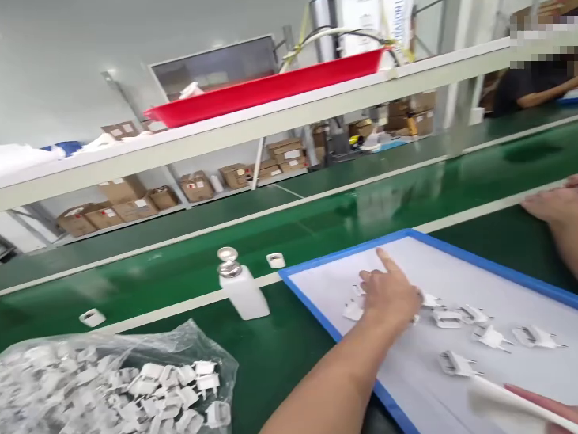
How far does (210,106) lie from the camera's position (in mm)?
400

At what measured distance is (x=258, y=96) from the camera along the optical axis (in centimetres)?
42.2

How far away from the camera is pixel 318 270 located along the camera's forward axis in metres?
0.564

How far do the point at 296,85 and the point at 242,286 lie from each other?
0.456 meters

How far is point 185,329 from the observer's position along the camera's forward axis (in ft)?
1.111

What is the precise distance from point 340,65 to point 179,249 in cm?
77.5

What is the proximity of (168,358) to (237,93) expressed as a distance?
0.609 meters

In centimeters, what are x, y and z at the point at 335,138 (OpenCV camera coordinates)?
(25.8, -60.8, 162.7)

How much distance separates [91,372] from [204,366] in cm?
20.1

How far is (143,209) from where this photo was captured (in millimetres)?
2821

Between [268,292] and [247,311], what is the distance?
88 mm

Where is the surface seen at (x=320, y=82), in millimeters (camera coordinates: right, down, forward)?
(46, -288, 453)

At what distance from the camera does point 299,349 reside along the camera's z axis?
42.6 centimetres

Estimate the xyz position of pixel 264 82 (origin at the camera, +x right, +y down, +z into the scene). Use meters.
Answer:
(-0.044, -0.281, 0.423)

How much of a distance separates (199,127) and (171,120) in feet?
0.146

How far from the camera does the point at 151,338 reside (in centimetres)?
32.3

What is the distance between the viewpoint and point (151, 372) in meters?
0.351

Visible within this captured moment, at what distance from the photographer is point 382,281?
1.330 ft
